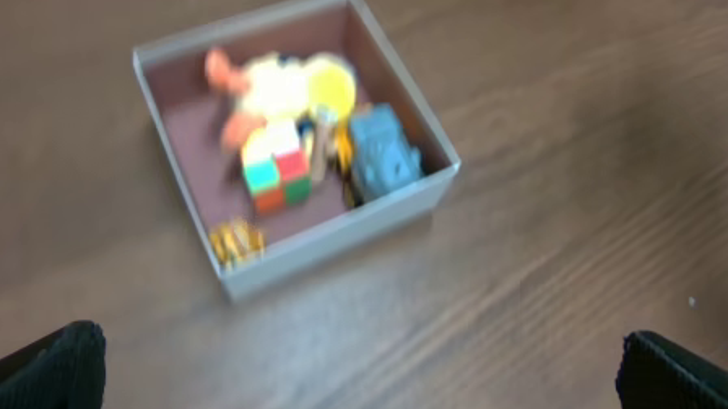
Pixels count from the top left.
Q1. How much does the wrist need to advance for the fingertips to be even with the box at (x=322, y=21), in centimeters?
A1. 41.3

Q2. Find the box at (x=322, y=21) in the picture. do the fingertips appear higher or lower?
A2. lower

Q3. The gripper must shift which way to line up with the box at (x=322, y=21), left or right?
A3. left

